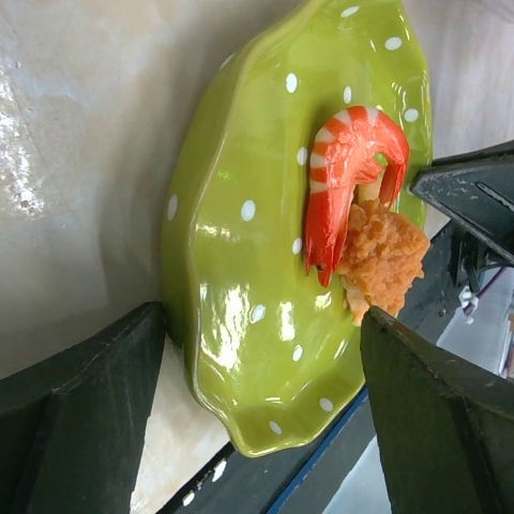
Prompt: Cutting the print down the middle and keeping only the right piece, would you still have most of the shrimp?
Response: yes

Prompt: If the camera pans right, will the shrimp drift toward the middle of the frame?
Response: yes

